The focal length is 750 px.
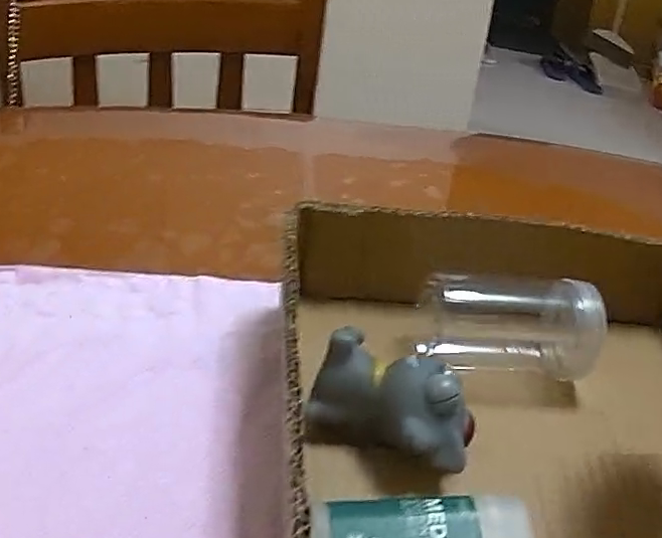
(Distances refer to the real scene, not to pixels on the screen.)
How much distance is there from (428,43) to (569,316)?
1.91 meters

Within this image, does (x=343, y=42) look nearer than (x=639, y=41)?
Yes

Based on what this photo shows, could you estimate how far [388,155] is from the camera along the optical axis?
0.61 m

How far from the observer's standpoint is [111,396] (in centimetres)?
35.2

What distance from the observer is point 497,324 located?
37.1 cm

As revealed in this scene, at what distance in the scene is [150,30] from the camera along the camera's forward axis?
31.58 inches

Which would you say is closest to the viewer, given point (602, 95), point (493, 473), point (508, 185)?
point (493, 473)

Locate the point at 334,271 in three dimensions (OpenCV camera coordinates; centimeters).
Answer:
(0.2, 0.1, 40.9)

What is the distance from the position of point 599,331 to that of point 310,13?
586 mm

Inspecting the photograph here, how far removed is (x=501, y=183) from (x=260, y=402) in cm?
32.8

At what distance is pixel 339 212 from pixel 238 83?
0.53 metres

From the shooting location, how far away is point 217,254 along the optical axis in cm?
46.3

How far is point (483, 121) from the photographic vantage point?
2.69 m

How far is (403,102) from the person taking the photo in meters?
2.23

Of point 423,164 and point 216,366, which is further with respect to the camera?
point 423,164

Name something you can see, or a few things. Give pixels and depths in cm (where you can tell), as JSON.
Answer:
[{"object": "grey toy animal", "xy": [393, 400], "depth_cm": 30.4}, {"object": "table", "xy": [95, 174], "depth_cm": 53.1}, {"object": "pink cloth", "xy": [76, 416], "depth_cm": 33.9}, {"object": "clear jar", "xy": [518, 324]}]

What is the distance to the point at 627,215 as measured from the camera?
0.60 m

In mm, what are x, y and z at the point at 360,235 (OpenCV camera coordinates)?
(16, -18, 399)
